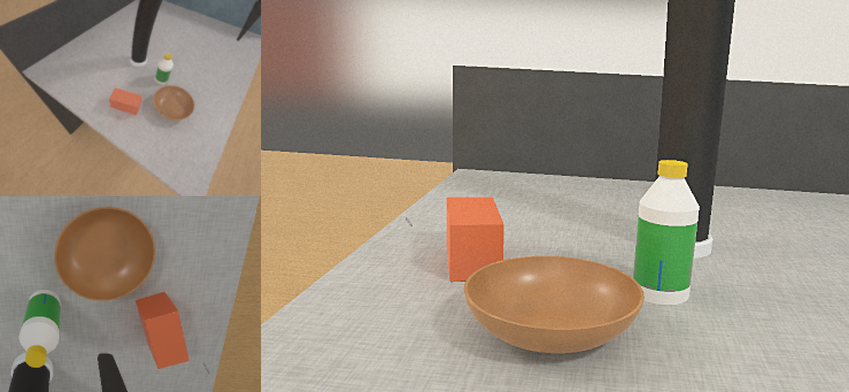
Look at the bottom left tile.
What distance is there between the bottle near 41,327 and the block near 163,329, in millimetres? 217 millimetres
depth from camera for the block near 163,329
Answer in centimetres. 48.5 centimetres
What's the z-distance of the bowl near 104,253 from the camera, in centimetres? 45.5 centimetres
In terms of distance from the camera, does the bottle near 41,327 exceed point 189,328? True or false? False
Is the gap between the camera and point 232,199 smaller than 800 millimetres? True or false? True
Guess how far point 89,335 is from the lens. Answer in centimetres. 54.4 centimetres
